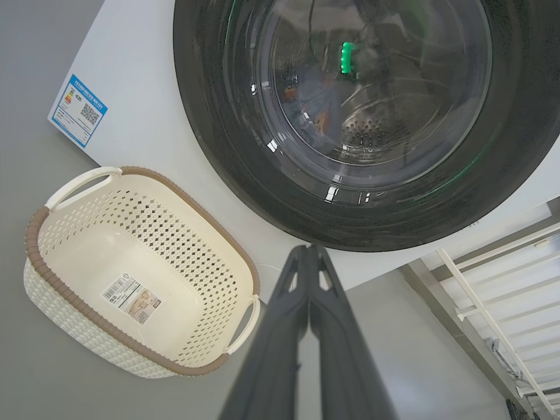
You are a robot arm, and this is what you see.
Not the length, the width: how wide is the basket located at (142, 282) (centimetres)? A rough figure will do. -> 29
How far is the basket located at (142, 282) away from the washing machine located at (364, 126) (centimetres)? A rough figure will do. -> 44
